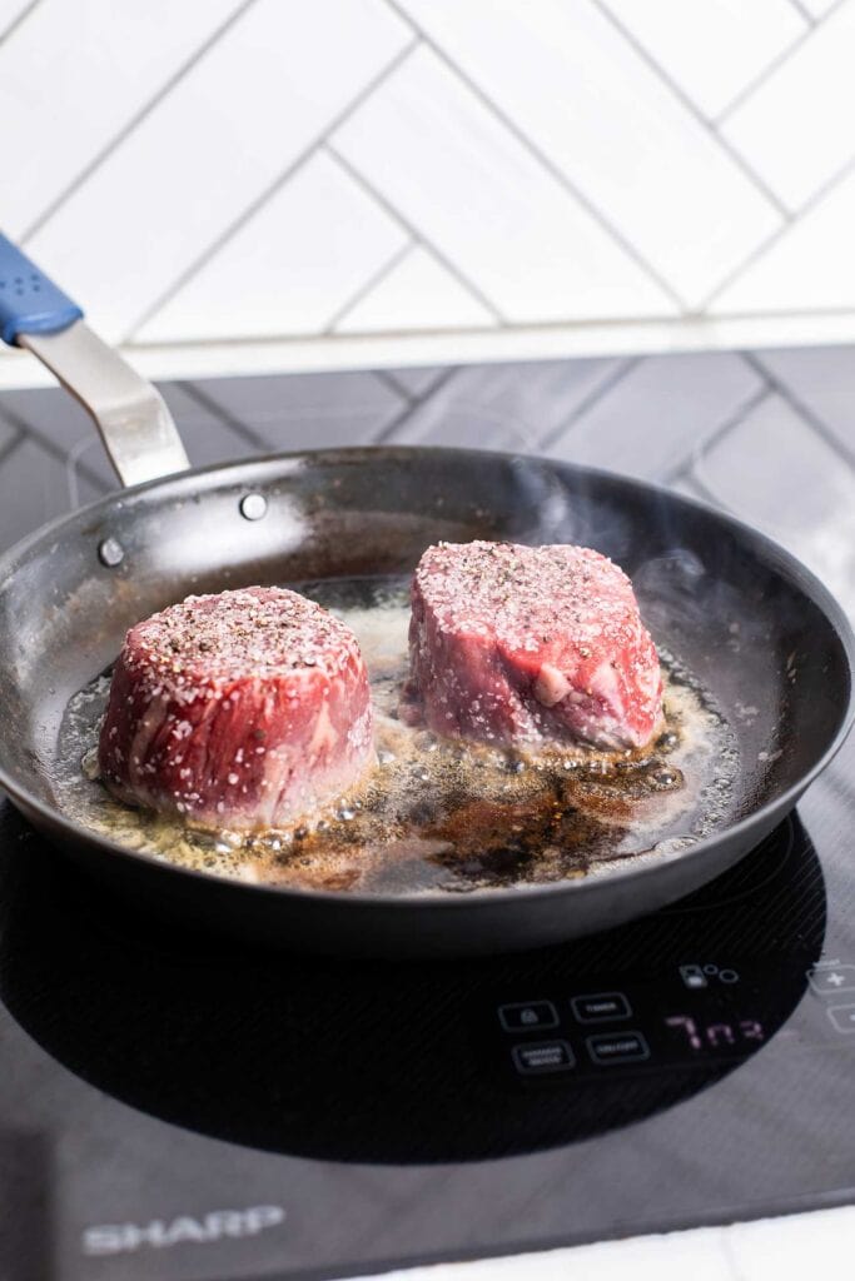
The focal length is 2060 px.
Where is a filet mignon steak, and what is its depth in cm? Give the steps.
Position in the image: (237, 709)
Edges: (102, 738), (366, 684)
Span in pixels = √((366 − 102)² + (738 − 684)²) = 269 px
True span ≈ 7.5 cm
Depth = focal length × true span ÷ span in pixels = 2060 × 7.5 ÷ 269 = 57.4 cm
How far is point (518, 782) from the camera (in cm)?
59.9
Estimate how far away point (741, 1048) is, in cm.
49.6
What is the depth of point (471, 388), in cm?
81.2
